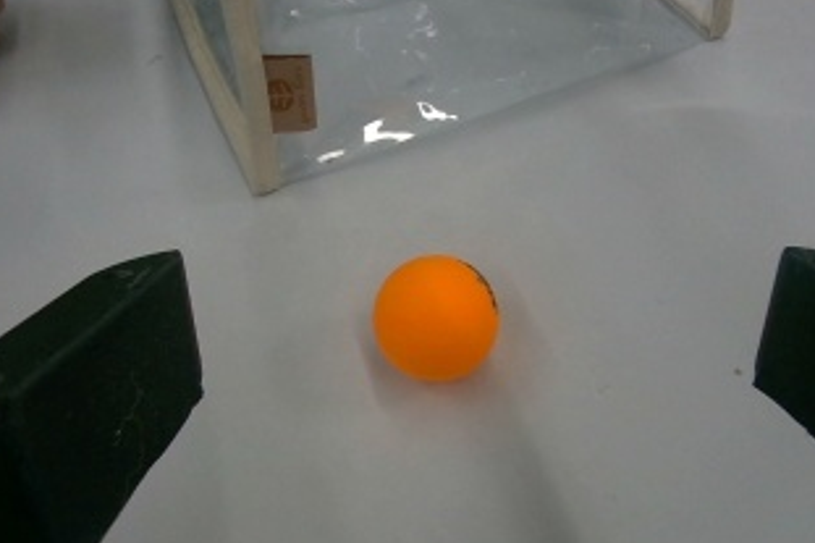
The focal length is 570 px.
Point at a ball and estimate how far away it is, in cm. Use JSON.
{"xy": [436, 316], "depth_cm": 16.7}
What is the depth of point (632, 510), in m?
0.167
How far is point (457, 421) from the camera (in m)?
0.185
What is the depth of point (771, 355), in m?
0.086
